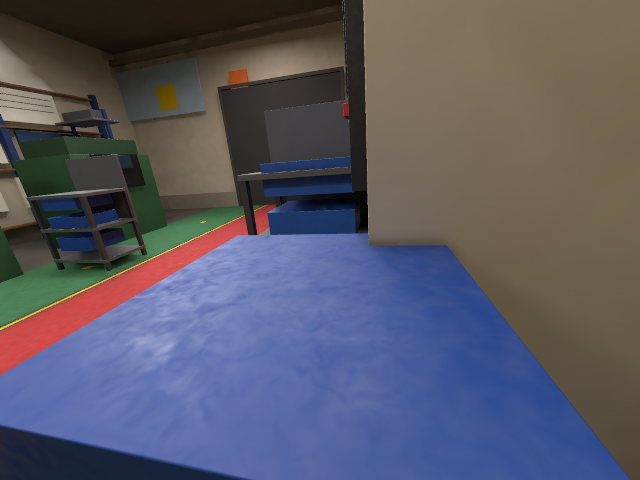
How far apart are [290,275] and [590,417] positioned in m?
0.890

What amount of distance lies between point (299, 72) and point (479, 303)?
7.319 m

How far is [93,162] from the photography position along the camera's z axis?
344.9 centimetres

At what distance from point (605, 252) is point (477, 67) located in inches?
18.77

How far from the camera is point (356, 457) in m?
0.193

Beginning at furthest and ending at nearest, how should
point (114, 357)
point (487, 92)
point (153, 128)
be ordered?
point (153, 128)
point (487, 92)
point (114, 357)

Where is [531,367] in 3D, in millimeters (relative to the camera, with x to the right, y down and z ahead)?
(217, 131, 256)

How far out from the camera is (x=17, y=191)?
5.174 meters

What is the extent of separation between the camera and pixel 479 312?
348mm

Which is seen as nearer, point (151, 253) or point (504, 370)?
point (504, 370)

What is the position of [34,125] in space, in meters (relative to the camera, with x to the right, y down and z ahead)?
(-6.225, -2.497, 5.444)

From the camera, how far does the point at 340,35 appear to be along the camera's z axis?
5831 mm

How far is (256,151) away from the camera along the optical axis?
696.2 centimetres

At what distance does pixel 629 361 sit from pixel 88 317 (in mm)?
3240

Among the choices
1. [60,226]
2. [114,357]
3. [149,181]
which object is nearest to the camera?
[114,357]

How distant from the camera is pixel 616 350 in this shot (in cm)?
59.6

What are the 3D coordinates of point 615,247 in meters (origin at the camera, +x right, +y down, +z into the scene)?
(0.626, 0.016, 0.529)

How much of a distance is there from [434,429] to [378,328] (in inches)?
5.23

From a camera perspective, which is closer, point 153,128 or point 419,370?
point 419,370

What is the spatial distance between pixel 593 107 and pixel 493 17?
0.250 m

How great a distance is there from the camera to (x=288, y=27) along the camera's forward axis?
582.3 centimetres

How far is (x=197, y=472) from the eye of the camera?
195 millimetres

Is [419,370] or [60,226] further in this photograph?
[60,226]
